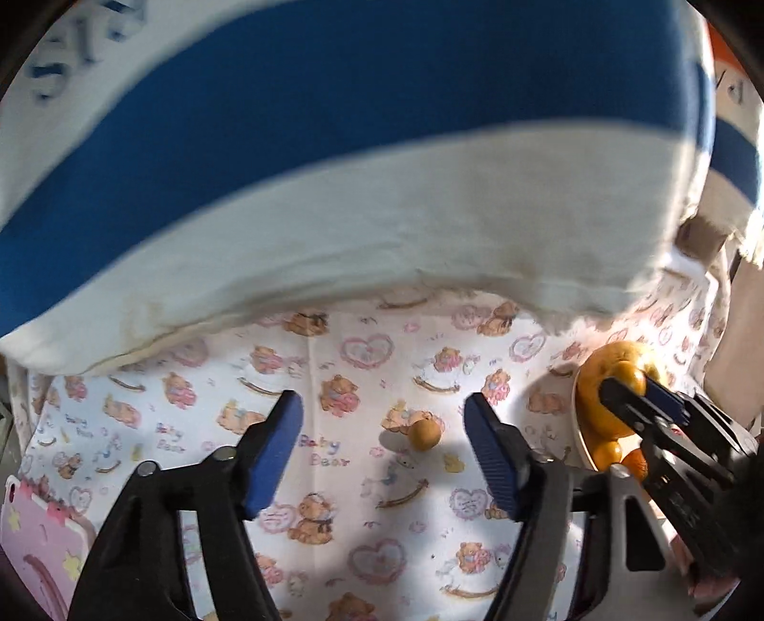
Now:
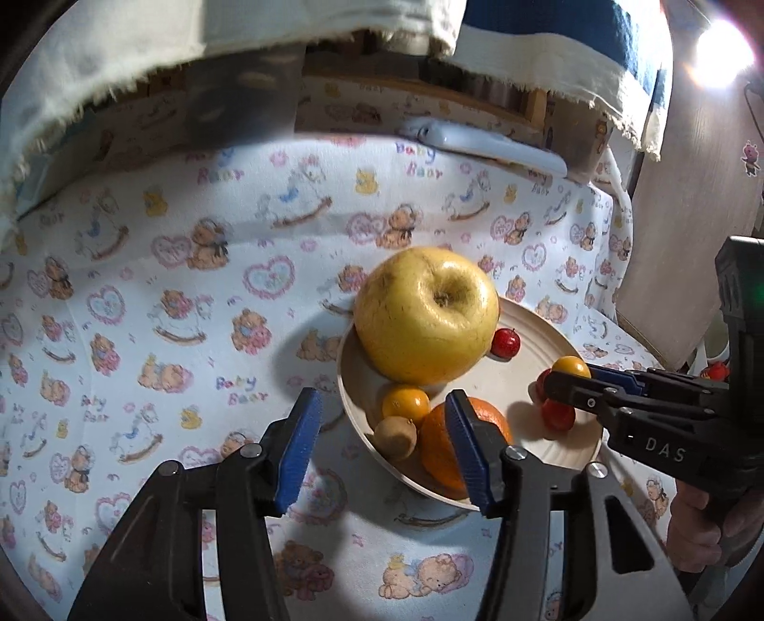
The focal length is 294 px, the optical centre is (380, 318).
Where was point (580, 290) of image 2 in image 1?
[687, 362]
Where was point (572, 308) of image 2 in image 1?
[679, 376]
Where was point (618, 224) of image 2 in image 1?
[718, 305]
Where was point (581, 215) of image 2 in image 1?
[698, 302]
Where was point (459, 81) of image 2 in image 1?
hidden
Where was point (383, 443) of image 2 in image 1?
hidden
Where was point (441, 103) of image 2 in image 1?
hidden
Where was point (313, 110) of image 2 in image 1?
hidden
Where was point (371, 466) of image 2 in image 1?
hidden
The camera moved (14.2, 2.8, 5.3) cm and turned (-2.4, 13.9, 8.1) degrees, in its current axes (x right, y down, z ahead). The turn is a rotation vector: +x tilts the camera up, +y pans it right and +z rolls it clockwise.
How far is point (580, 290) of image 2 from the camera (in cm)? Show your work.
Same point in image 1: (687, 362)
Lens distortion: too large to triangulate
Depth by eye ≈ 30.1 cm
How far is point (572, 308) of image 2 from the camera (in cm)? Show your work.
Same point in image 1: (679, 376)
Lens distortion: too large to triangulate
Depth by eye ≈ 30.4 cm
